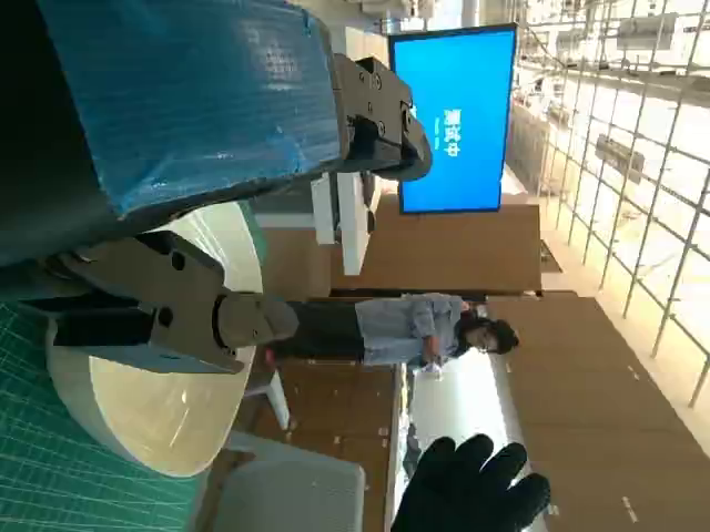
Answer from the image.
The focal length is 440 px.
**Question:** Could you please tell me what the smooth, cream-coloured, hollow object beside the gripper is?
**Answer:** A bowl

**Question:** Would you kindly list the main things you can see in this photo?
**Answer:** I can see a gripper, a bowl, a green surface with lines, a lit screen, a standing person, a black glove and a grey seat.

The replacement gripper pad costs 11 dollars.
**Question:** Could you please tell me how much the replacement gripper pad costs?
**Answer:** The replacement gripper pad costs 11 dollars.

**Question:** Which of these is closer to the viewer: point (334,182) or point (636,380)?
**Answer:** The closer one is point (334,182).

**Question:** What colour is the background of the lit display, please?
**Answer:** Bright blue

**Question:** Which of point (463,251) and the spot at (145,411) is at the front, depth-wise?
**Answer:** The nearer one is the spot at (145,411).

**Question:** Please tell me the depth of point (648,160) as seen from the camera. No need to be exact.
**Answer:** The camera is 3.5m from point (648,160).

